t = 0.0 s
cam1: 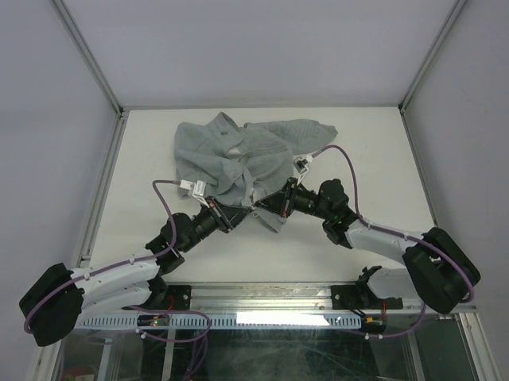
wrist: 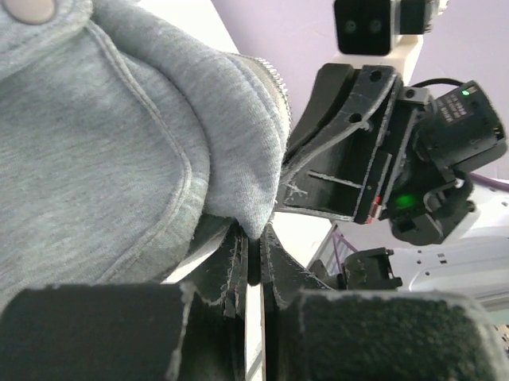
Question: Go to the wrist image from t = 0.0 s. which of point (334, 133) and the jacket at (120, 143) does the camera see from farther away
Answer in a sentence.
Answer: Depth comparison of point (334, 133) and the jacket at (120, 143): the farther is point (334, 133).

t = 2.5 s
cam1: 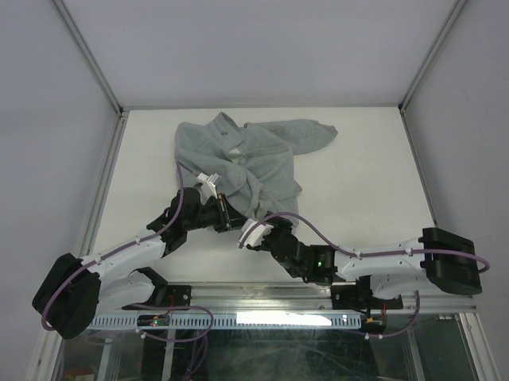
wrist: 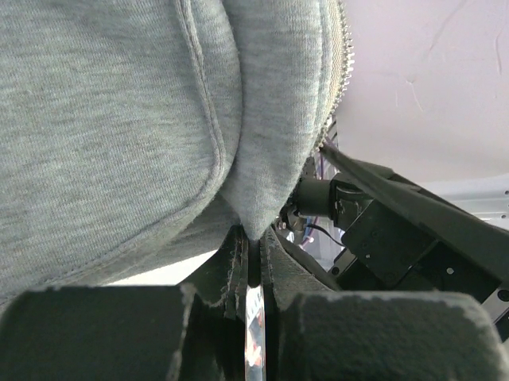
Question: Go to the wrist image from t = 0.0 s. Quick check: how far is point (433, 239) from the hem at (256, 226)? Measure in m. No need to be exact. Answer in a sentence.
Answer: The estimated distance from the hem at (256, 226) to point (433, 239) is 0.25 m.

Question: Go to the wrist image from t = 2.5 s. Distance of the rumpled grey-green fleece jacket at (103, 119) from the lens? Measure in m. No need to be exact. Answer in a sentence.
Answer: Looking through the camera, the rumpled grey-green fleece jacket at (103, 119) is about 0.11 m away.

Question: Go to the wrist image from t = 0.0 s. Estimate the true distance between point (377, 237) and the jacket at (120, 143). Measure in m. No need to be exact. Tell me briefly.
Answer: Point (377, 237) and the jacket at (120, 143) are 0.73 m apart.

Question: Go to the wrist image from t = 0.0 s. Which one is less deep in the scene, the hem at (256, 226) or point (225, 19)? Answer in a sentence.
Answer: Comparing how far the hem at (256, 226) and point (225, 19) are from the camera, the nearer is the hem at (256, 226).

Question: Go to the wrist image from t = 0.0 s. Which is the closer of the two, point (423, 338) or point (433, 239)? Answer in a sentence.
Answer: In the depth comparison of point (423, 338) and point (433, 239), the closer one is point (423, 338).

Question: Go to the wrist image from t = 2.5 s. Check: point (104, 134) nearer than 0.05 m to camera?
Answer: no

